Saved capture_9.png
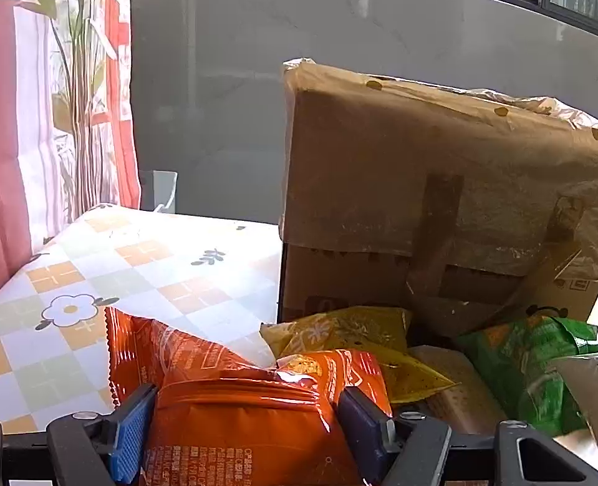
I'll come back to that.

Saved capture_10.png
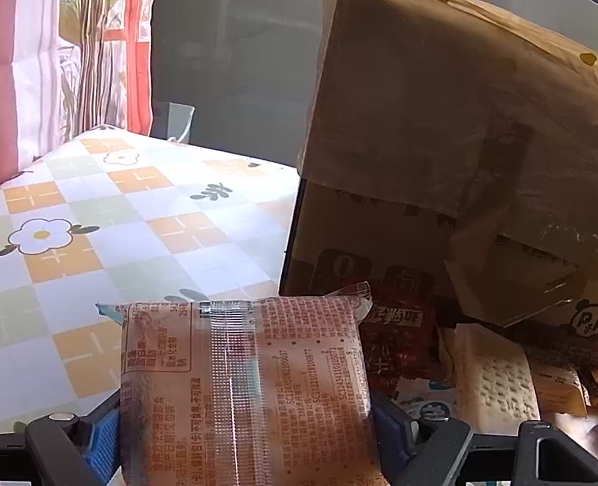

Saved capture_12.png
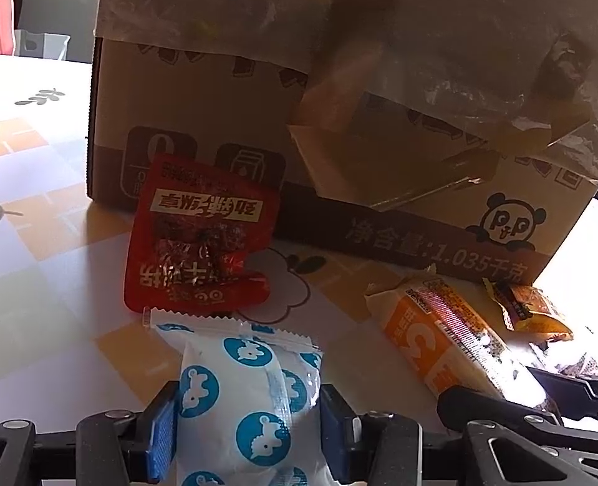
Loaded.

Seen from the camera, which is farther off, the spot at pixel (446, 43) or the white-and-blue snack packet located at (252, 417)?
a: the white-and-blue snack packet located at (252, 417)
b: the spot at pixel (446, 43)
b
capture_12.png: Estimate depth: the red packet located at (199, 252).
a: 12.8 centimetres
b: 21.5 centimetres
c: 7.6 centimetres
b
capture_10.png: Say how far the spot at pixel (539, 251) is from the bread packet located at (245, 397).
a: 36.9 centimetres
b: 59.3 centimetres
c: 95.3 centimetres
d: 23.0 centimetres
d
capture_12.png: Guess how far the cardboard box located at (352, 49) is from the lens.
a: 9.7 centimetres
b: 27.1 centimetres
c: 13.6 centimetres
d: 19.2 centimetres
d
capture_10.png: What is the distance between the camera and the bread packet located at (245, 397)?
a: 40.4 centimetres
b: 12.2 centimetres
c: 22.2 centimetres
b
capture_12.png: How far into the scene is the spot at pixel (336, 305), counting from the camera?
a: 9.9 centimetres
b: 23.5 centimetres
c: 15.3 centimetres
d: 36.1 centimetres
b
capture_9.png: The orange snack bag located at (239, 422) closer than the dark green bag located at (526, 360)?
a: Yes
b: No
a
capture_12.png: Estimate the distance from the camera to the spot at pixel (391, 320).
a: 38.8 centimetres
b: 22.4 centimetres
b
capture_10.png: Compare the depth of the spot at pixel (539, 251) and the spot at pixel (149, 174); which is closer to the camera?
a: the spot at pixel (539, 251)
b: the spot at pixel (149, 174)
a
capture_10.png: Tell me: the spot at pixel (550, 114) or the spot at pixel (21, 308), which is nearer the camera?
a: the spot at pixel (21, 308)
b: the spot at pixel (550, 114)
b
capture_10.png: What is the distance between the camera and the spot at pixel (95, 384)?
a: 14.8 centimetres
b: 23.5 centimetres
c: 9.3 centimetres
b
